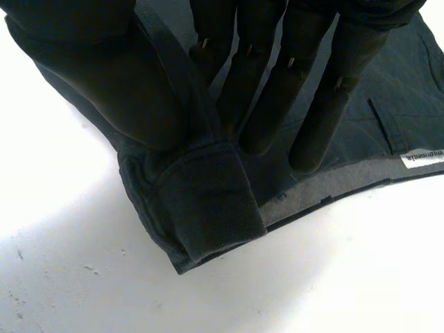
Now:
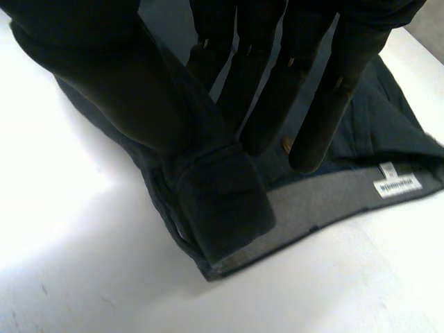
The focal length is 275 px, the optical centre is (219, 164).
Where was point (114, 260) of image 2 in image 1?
[97, 226]
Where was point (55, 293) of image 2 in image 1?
[32, 258]
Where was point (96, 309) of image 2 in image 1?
[77, 277]
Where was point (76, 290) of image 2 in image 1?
[55, 256]
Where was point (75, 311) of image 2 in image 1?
[54, 278]
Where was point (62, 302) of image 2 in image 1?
[40, 268]
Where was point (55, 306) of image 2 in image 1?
[32, 272]
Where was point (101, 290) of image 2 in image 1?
[83, 257]
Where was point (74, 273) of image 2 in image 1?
[53, 238]
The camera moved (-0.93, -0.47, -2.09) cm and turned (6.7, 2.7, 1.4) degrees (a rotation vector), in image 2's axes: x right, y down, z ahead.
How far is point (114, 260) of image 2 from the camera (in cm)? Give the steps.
Same point in image 1: (97, 226)
Lens distortion: small
Corrected for the turn = (97, 226) rotated by (-6.7, -2.7, -1.4) degrees = (79, 266)
Disparity in x = 79 - 114 = -35 px
Pixels from centre = 79 - 219 = -140 px
Depth = (focal length * move right - pixels from centre * move ahead) / disparity = (275 * (-0.93) - (-140) * (-2.09)) / (-35) = (-255.75 - 292.6) / (-35) = -548.35 / (-35) = 15.7 cm
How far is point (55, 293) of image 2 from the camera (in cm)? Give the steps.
Same point in image 1: (32, 258)
Lens distortion: small
Corrected for the turn = (32, 258) rotated by (-6.7, -2.7, -1.4) degrees = (5, 305)
Disparity in x = 5 - 55 = -50 px
Pixels from centre = 5 - 219 = -214 px
Depth = (focal length * move right - pixels from centre * move ahead) / disparity = (275 * (-0.93) - (-214) * (-2.09)) / (-50) = (-255.75 - 447.26) / (-50) = -703.01 / (-50) = 14.1 cm
